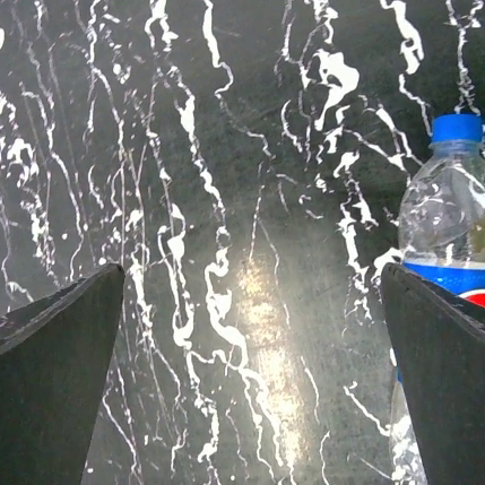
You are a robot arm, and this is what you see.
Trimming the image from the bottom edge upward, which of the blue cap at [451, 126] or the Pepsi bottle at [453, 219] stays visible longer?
The blue cap

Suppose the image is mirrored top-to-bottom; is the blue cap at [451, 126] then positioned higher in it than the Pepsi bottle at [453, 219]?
No

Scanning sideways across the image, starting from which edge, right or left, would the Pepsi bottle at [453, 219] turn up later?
Left

